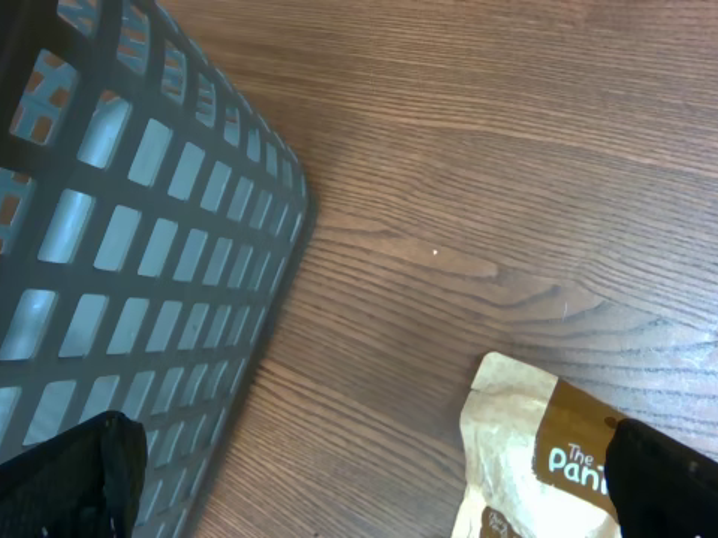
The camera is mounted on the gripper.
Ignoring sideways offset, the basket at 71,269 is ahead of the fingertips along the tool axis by 8.2 cm.
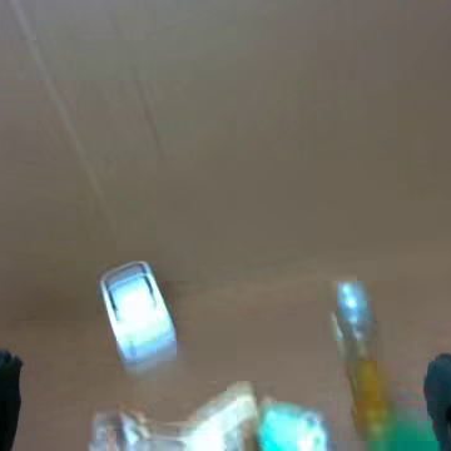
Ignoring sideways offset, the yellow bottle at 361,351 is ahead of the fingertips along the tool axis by 23.6 cm.
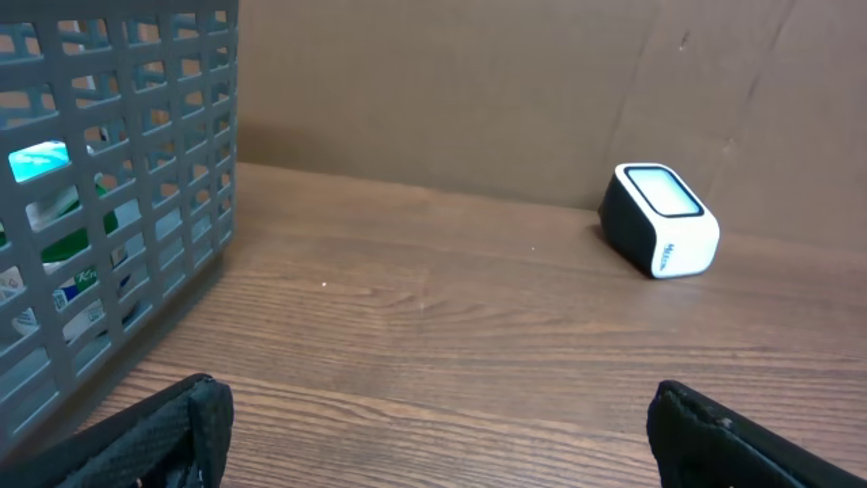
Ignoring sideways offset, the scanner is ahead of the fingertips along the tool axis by 35.1 cm.
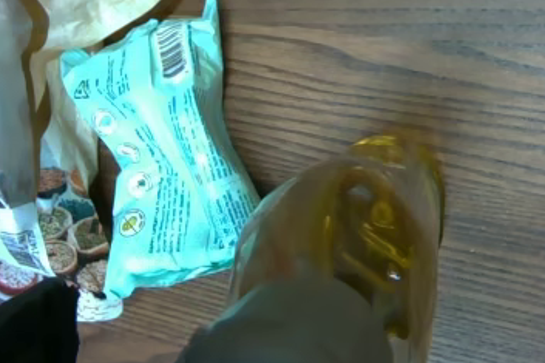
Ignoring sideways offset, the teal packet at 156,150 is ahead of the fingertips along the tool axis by 12.7 cm.
